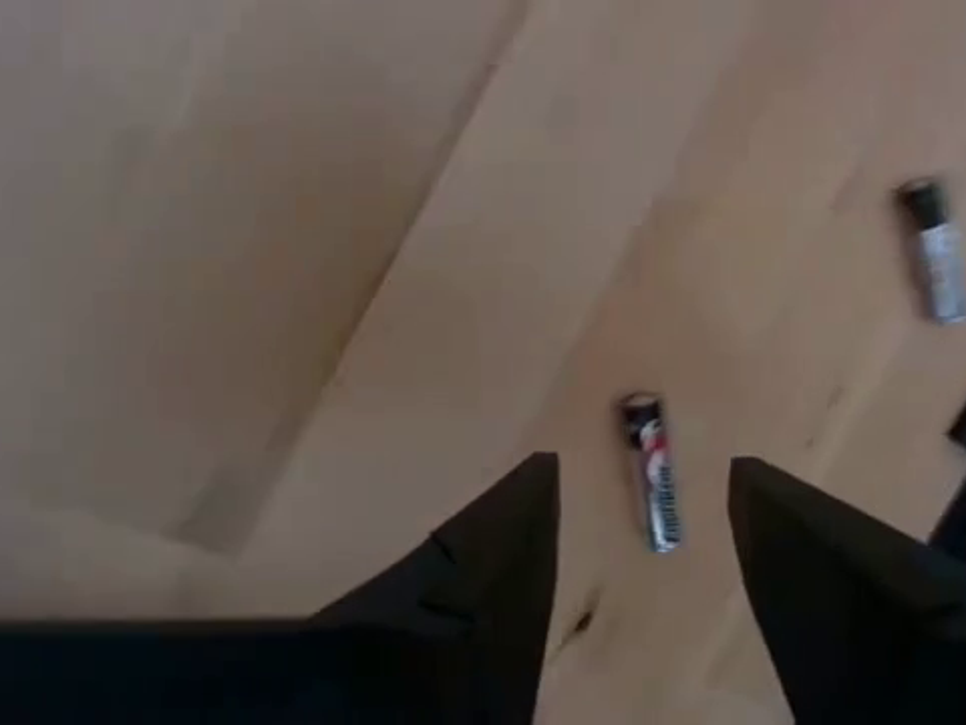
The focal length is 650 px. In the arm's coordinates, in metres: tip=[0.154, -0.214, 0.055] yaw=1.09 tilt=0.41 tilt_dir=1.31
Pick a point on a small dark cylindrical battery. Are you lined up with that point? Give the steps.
Small dark cylindrical battery: pixel (642, 403)
Spot straight below the gripper: (529, 389)
Gap right in the image ≈ 0.031 m
Gap up in the image ≈ -0.007 m
Image right, in the arm's axes = (cos(yaw), sin(yaw)) = (cos(1.09), sin(1.09)) = (0.462, 0.887)
Image up, in the arm's axes = (-sin(yaw), cos(yaw)) = (-0.887, 0.462)
Move = gap right × image right + gap up × image up = 0.031 × (0.462, 0.887) + (-0.007) × (-0.887, 0.462) = (0.021, 0.024) m
New position = tip + move = (0.154, -0.214) + (0.021, 0.024) = (0.175, -0.190) m
Length of the move = √(0.021² + 0.024²) = 0.032 m
Lined up (within 0.02 m)? 0.032 ≥ 0.02, so no
